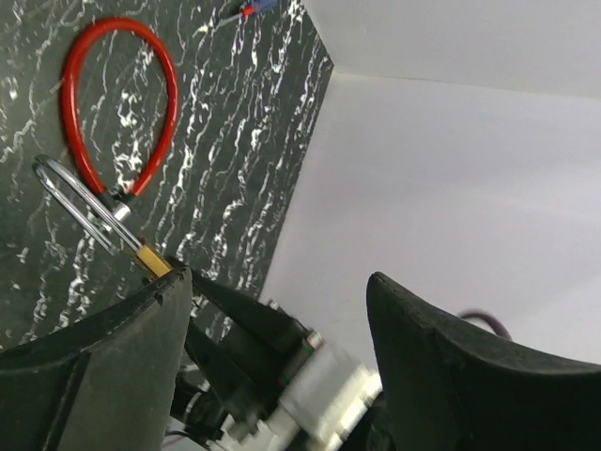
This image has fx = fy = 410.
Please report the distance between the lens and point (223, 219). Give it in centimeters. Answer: About 74.0 centimeters from the camera.
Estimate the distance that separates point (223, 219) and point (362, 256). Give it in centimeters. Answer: Roughly 34.8 centimeters.
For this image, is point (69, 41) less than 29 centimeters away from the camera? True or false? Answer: False.
